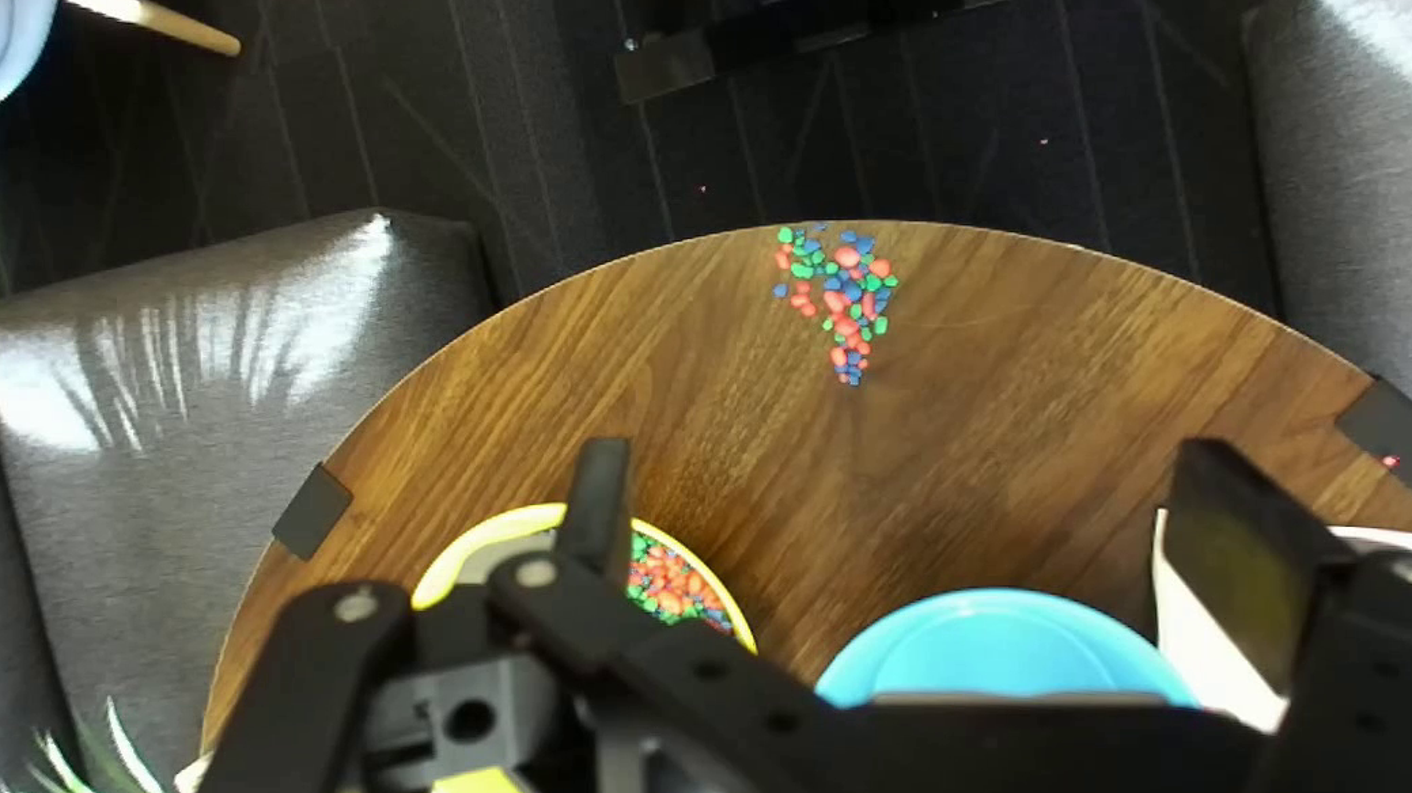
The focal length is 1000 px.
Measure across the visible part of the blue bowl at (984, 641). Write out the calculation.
Physical size ≈ 12.2 cm
Opposite edges: (844, 648), (1154, 647)
Size in pixels = √((1154 − 844)² + (648 − 647)²) = 310 px
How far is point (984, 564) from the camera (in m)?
0.47
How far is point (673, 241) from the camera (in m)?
1.53
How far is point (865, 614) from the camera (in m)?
0.48
